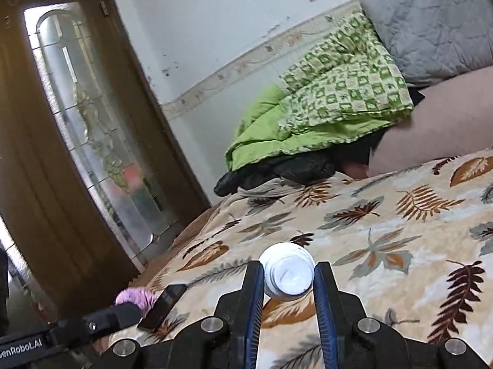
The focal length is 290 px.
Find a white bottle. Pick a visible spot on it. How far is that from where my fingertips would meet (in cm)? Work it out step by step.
Where the fingertips would meet: at (288, 274), depth ≈ 12.9 cm
White bottle: at (290, 278), depth ≈ 12.0 cm
Ahead = object depth − fingertip depth = 12.0 − 12.9 = -0.9 cm
Right of the fingertips ≈ 0.1 cm
Down from the fingertips ≈ -0.1 cm
Total distance = √(ahead² + right² + down²) = √((-0.9)² + 0.1² + (-0.1)²) = 0.9 cm
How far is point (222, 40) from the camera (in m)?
1.222
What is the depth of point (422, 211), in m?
0.573
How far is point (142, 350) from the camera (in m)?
0.070
